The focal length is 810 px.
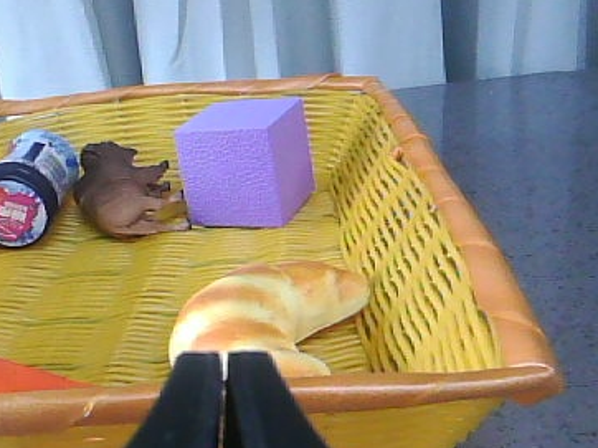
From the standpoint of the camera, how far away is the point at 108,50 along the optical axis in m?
0.73

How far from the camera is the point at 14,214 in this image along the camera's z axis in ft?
1.44

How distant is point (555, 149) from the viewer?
0.57 metres

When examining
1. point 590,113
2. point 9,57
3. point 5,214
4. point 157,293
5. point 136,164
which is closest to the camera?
point 157,293

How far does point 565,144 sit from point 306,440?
0.53 metres

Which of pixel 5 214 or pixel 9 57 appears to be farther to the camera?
pixel 9 57

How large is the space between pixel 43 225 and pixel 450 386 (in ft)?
1.00

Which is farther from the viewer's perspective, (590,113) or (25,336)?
(590,113)

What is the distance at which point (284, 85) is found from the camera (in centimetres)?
55.3

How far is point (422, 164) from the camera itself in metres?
0.38

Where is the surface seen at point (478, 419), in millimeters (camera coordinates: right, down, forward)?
(45, 50, 214)

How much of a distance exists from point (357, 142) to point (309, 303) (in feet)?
0.63

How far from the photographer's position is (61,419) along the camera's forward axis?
193mm

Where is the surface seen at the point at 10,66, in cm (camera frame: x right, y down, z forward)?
(-26.0, -14.2, 71.6)

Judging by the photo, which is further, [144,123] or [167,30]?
[167,30]

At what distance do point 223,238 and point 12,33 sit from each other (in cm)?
36.8

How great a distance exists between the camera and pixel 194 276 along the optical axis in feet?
1.37

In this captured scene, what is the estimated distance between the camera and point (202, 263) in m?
0.43

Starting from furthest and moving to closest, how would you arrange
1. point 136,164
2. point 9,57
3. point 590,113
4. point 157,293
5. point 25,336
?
1. point 9,57
2. point 590,113
3. point 136,164
4. point 157,293
5. point 25,336

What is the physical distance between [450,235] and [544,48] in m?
0.51

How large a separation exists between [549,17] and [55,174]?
18.76 inches

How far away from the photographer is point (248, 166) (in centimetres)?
44.9

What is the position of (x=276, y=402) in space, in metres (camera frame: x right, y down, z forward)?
(-0.003, 0.021, 0.095)
